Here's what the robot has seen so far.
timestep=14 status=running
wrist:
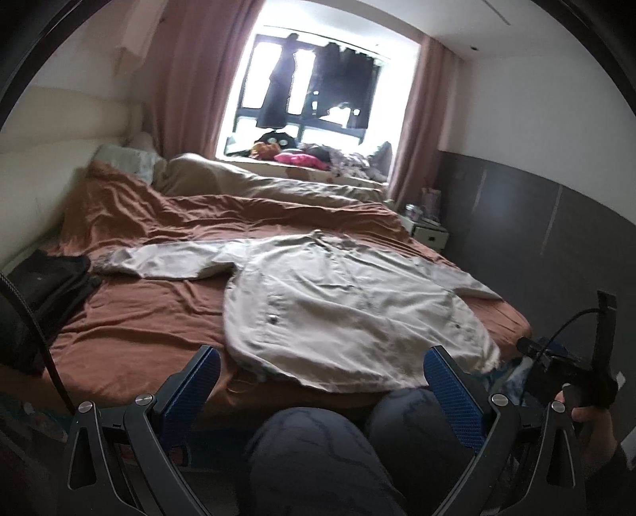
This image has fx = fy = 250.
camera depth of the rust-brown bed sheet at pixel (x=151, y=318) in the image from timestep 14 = 39.0 cm
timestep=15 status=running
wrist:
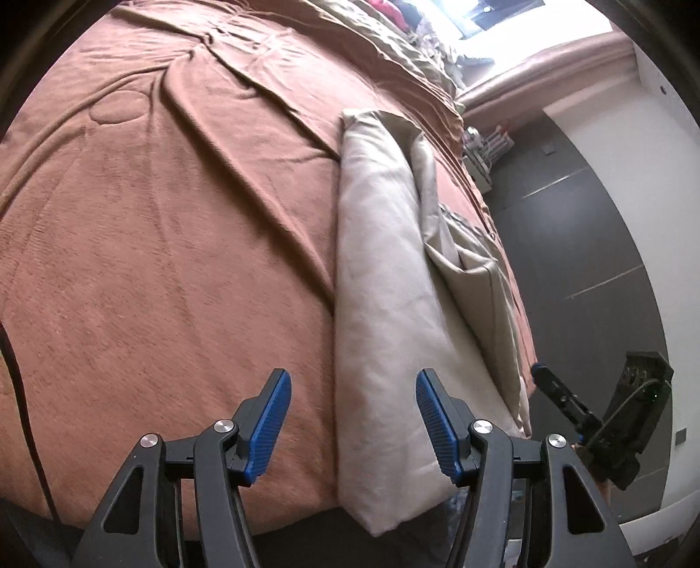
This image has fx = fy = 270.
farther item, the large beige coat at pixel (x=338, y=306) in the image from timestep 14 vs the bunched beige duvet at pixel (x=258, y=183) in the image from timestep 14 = the bunched beige duvet
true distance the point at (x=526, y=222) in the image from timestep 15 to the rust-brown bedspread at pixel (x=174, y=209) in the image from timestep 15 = 180.0 cm
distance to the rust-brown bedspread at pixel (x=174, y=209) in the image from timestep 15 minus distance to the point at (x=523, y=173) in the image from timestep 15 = -128.2 cm
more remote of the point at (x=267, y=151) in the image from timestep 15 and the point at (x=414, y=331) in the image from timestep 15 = the point at (x=267, y=151) in the image from timestep 15
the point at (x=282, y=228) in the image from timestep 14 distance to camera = 102.6 cm
